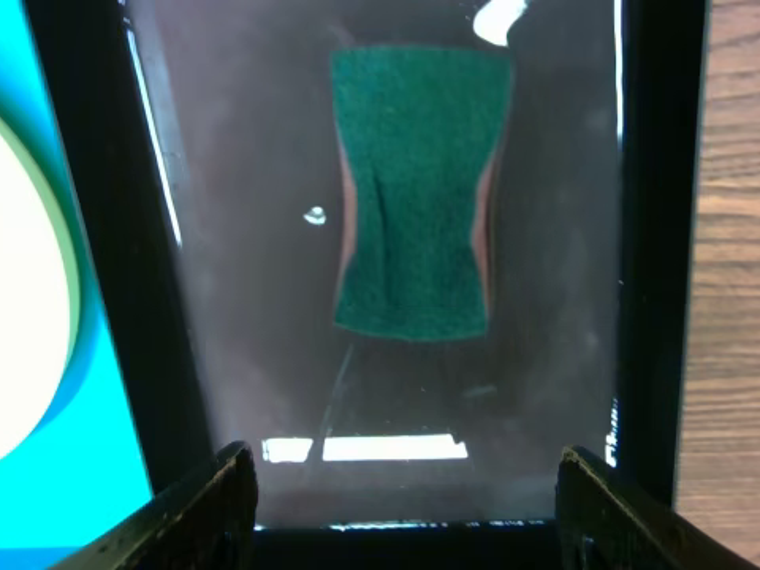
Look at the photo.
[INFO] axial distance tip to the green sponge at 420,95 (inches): 4
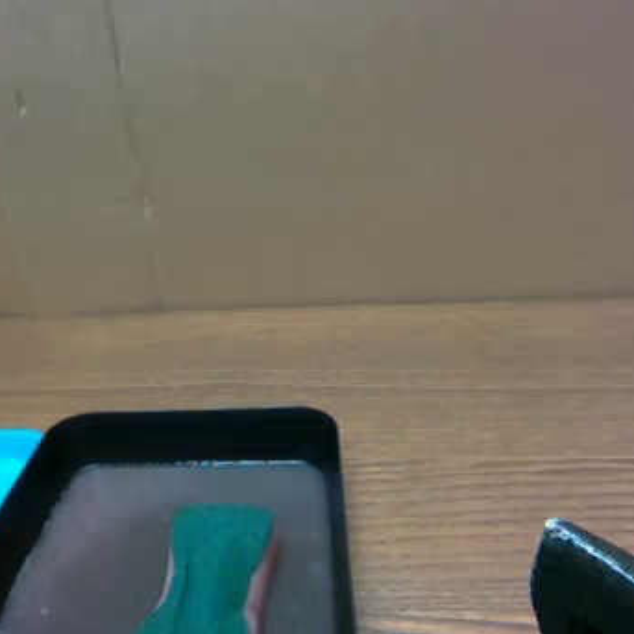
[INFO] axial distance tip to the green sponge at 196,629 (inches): 4
